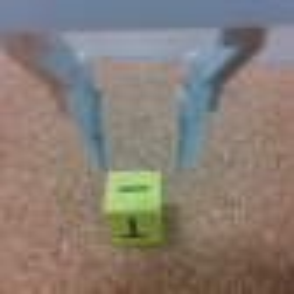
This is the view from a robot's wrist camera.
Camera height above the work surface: 8.3 inches.
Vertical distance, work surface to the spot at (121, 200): 1.4 inches.
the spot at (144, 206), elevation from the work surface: 1.4 inches.
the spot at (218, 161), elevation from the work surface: 0.0 inches.
